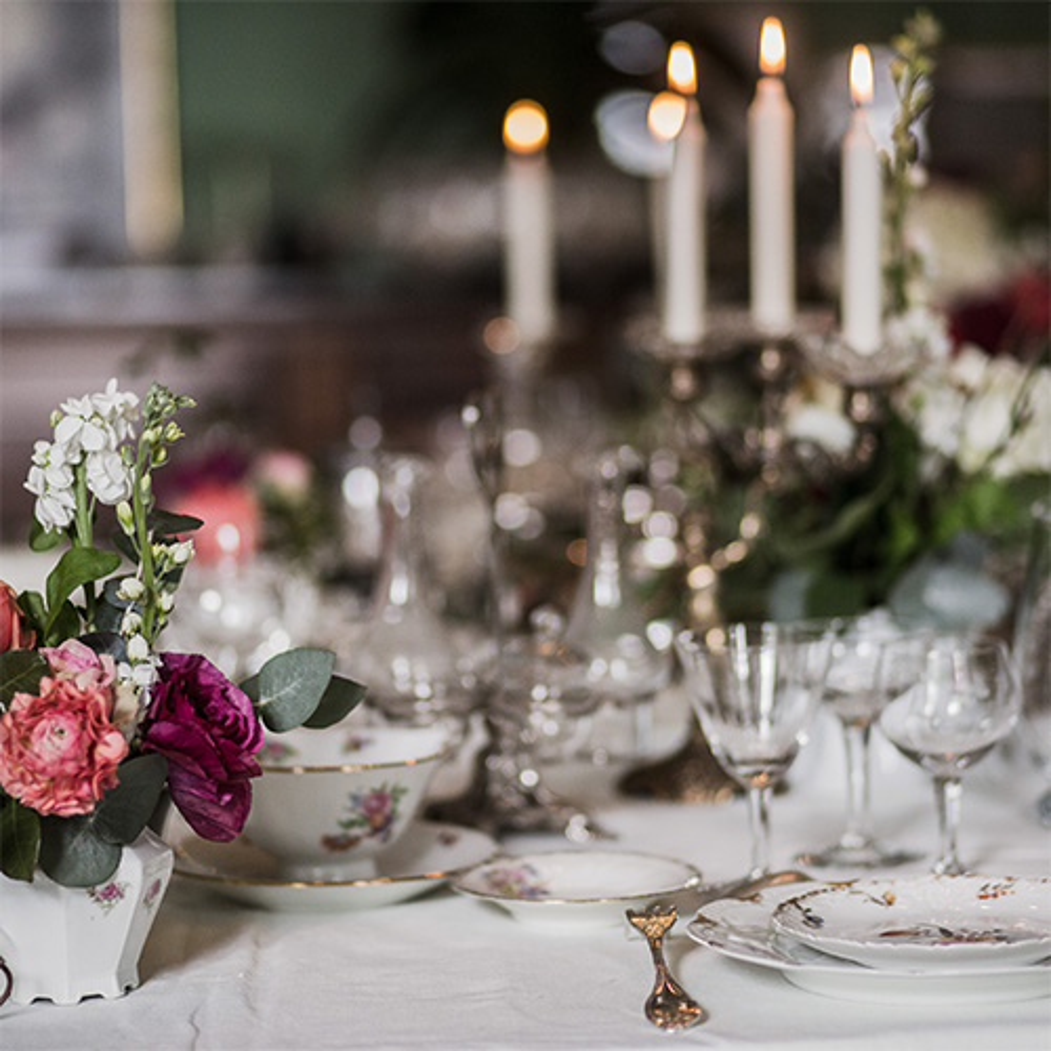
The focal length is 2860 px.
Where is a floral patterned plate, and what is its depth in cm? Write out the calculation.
Pixel: (331, 894)
Edges: (175, 873), (495, 852)
Size in the image = sqrt((495 - 175)^2 + (873 - 852)^2) = 321 px
Physical size: about 19.5 cm
Depth = focal length * physical size / size in the image = 2860 * 19.5 / 321 = 173.7 cm
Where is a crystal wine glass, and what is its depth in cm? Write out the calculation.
Pixel: (755, 705)
Edges: (755, 625), (757, 875)
Size in the image = sqrt((757 - 755)^2 + (875 - 625)^2) = 250 px
Physical size: about 14.8 cm
Depth = focal length * physical size / size in the image = 2860 * 14.8 / 250 = 169.3 cm
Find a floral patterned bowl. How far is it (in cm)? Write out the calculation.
Pixel: (341, 795)
Edges: (249, 837), (446, 745)
Size in the image = sqrt((446 - 249)^2 + (837 - 745)^2) = 217 px
Physical size: about 13.1 cm
Depth = focal length * physical size / size in the image = 2860 * 13.1 / 217 = 172.7 cm
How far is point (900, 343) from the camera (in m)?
2.061
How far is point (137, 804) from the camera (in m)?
1.499
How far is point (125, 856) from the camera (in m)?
1.519
